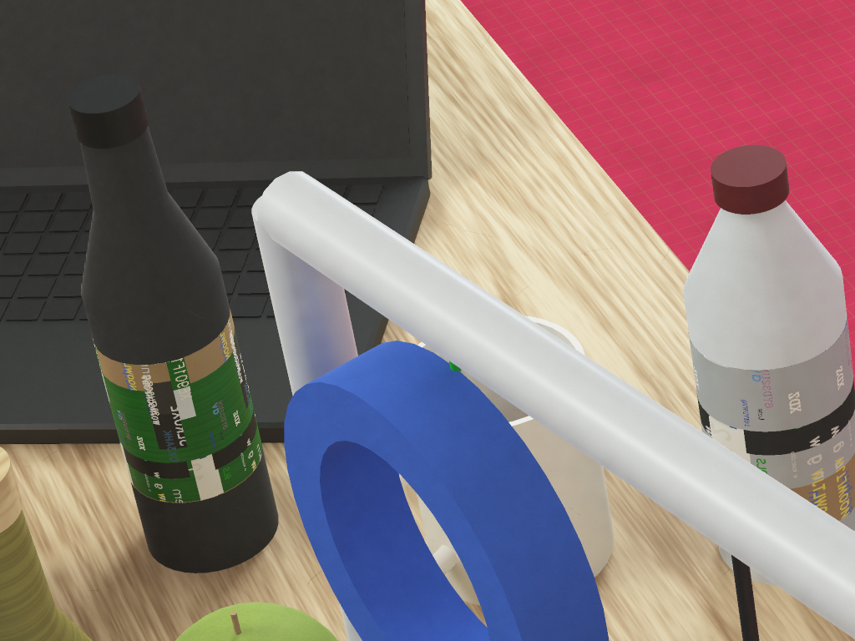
Operator: Quick one: depth of the spot at pixel (328, 116) in meters?
Robot: 1.7
Operator: Quick one: depth of the bottle @ (167, 348) in meters?
Robot: 1.4
Operator: Quick one: depth of the spot at pixel (250, 296) in meters?
Robot: 1.6
Operator: Quick one: depth of the spot at pixel (251, 615) in meters?
Robot: 1.3
Operator: Quick one: depth of the spot at pixel (58, 335) in meters?
Robot: 1.6
